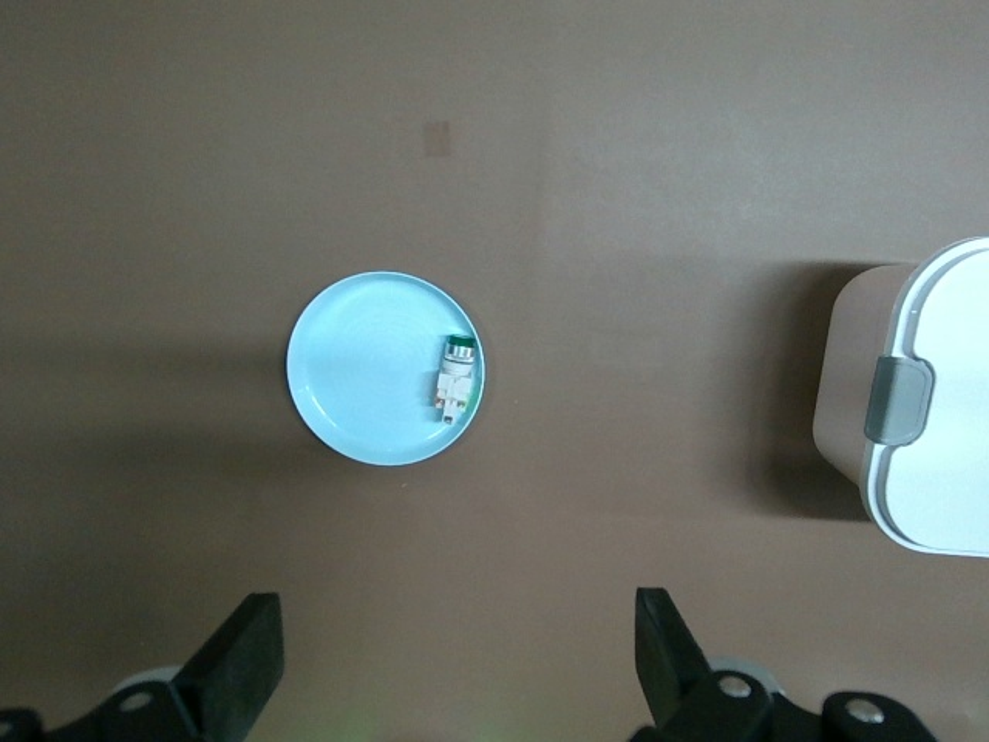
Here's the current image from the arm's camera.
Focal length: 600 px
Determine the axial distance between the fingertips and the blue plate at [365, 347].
Around 41.1 centimetres.

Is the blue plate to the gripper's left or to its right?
Left.

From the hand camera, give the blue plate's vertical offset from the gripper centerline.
Up: 5.5 centimetres.

